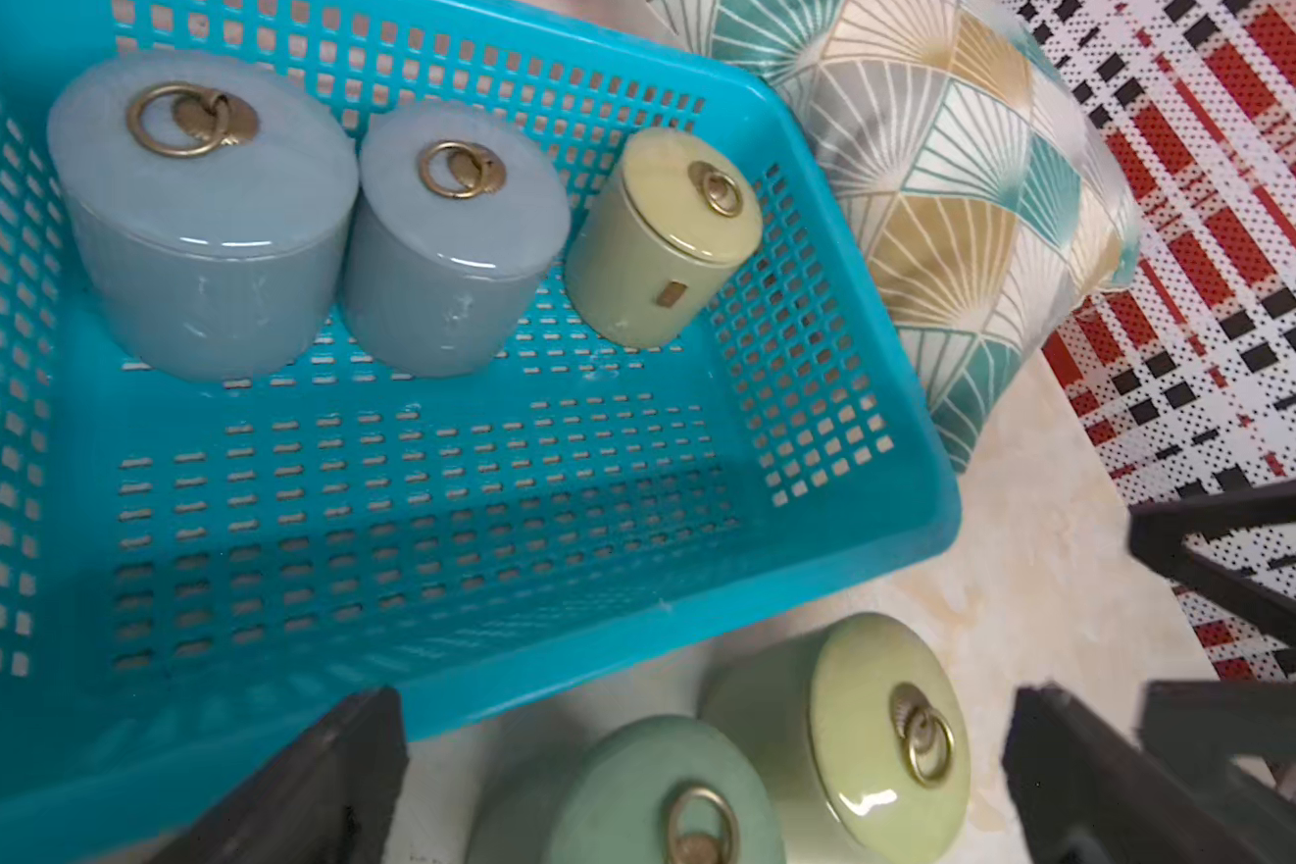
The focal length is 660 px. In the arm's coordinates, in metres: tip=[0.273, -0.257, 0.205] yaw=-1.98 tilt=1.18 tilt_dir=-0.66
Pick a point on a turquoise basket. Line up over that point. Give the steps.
Turquoise basket: pixel (87, 568)
Spot straight below the gripper: (409, 811)
Error right in the picture ≈ -0.117 m
Error up in the picture ≈ 0.058 m
Picture right, in the arm's axes = (cos(yaw), sin(yaw)) = (cos(-1.98), sin(-1.98)) = (-0.398, -0.917)
Picture up, in the arm's axes = (-sin(yaw), cos(yaw)) = (0.917, -0.398)
Move = error right * picture right + error up * picture up = -0.117 * (-0.398, -0.917) + 0.058 * (0.917, -0.398) = (0.100, 0.084) m
Target = tip + move = (0.273, -0.257) + (0.100, 0.084) = (0.373, -0.173) m
Distance to move = sqrt(0.100^2 + 0.084^2) = 0.131 m
Lined up before the move (within 0.02 m)? 0.131 >= 0.02, so no
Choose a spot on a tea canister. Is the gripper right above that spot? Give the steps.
Tea canister: pixel (205, 164)
Spot straight below the gripper: (409, 811)
Error right in the picture ≈ -0.117 m
Error up in the picture ≈ 0.144 m
Picture right, in the arm's axes = (cos(yaw), sin(yaw)) = (cos(-1.98), sin(-1.98)) = (-0.398, -0.917)
Picture up, in the arm's axes = (-sin(yaw), cos(yaw)) = (0.917, -0.398)
Move = error right * picture right + error up * picture up = -0.117 * (-0.398, -0.917) + 0.144 * (0.917, -0.398) = (0.179, 0.050) m
Target = tip + move = (0.273, -0.257) + (0.179, 0.050) = (0.452, -0.207) m
Distance to move = sqrt(0.179^2 + 0.050^2) = 0.186 m
Lined up (within 0.02 m)? 0.186 >= 0.02, so no
